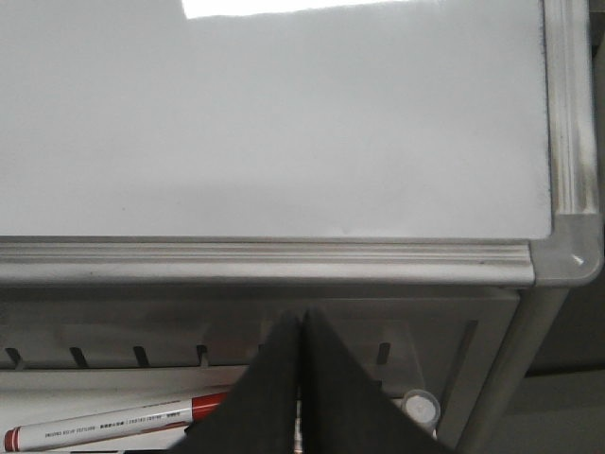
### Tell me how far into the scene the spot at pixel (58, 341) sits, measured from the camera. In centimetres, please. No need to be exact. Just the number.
29

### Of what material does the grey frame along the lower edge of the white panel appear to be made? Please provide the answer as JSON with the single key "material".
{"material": "metal"}

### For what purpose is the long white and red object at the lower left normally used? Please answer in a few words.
Writing or drawing

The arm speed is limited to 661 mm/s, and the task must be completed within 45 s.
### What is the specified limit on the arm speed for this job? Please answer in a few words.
661 mm/s

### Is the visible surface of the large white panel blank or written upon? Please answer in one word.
Blank

